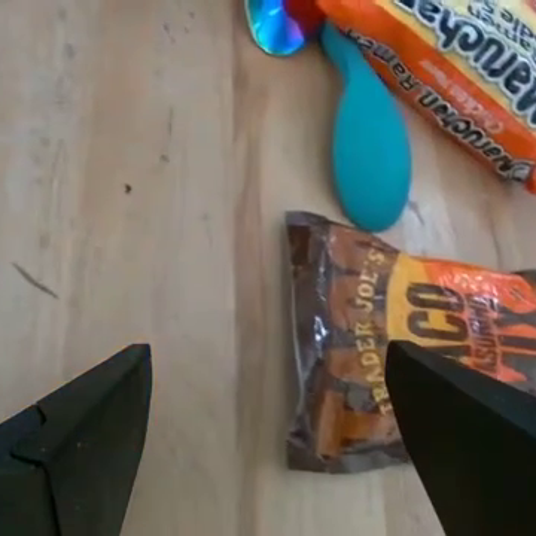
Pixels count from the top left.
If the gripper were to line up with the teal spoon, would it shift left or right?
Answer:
right
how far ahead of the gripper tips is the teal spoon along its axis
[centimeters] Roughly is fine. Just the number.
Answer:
8
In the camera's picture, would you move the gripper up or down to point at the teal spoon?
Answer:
up
